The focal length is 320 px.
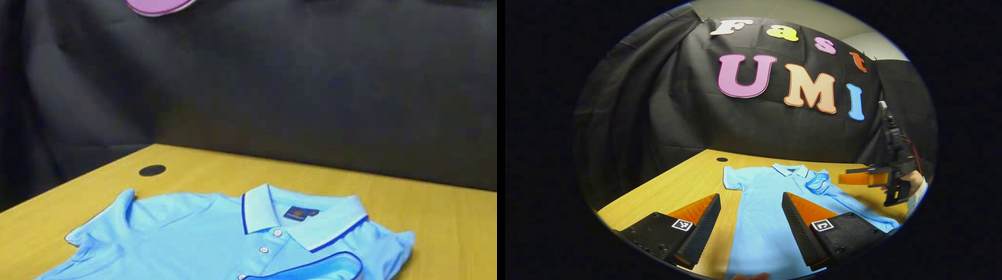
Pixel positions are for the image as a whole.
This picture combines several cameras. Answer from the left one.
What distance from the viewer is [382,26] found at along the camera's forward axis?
0.40 m

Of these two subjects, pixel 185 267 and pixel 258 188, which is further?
pixel 258 188

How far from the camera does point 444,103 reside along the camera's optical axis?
0.40m

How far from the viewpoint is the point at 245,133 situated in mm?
590

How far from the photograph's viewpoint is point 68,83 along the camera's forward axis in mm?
705

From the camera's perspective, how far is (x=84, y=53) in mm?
659

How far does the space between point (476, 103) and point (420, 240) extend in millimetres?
254

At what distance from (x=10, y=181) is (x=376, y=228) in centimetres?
87.0

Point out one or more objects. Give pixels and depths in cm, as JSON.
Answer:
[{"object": "shirt", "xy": [180, 273], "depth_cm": 28.0}]

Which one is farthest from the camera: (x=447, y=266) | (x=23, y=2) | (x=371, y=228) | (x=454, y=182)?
(x=23, y=2)

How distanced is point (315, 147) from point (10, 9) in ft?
2.92

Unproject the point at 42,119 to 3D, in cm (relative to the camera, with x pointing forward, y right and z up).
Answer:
(74.1, -58.4, 8.6)

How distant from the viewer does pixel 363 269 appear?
22.9 centimetres

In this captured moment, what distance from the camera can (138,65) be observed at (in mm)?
613

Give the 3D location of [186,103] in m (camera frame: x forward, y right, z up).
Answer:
(0.611, -0.124, 0.087)

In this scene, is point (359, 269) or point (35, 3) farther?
point (35, 3)

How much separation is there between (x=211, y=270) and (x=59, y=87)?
70.6 cm

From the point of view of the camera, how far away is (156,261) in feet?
0.99
